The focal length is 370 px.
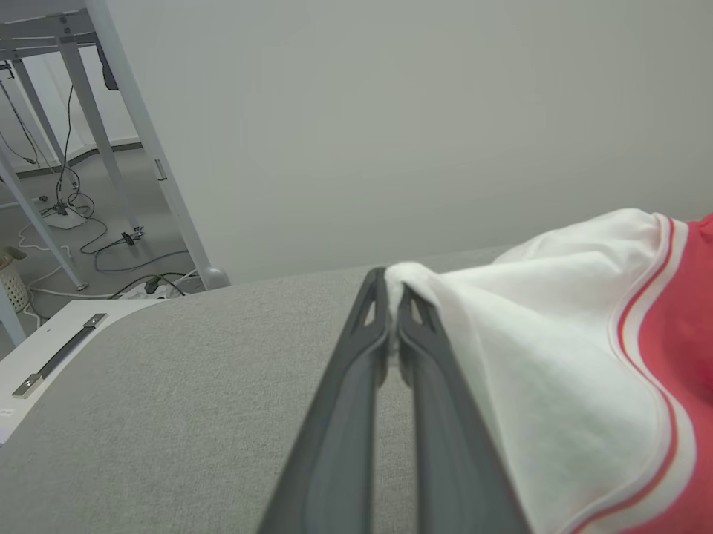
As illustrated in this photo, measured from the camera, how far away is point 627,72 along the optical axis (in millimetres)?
488

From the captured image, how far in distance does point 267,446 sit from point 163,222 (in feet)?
4.933

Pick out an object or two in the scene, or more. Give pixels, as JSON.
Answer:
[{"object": "white sleeve", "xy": [535, 333]}]

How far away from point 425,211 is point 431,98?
18.7 cm

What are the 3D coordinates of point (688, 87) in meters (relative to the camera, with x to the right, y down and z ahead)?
(0.510, -0.277, 0.497)

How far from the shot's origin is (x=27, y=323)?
3.432 feet

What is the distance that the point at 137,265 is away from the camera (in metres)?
1.266

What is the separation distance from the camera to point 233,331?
356 mm

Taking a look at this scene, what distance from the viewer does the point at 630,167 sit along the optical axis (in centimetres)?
57.2

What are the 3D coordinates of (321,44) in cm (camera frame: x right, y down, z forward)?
(-4.7, -30.3, 47.7)

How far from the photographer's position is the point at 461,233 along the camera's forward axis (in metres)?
0.649

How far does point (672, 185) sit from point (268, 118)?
69.7cm

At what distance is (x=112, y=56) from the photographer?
48.9 centimetres

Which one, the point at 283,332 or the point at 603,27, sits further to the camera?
the point at 603,27

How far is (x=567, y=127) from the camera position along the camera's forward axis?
0.537 meters

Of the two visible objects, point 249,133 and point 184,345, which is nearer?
point 184,345

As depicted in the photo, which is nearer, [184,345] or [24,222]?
[184,345]

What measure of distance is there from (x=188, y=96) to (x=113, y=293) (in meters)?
0.873
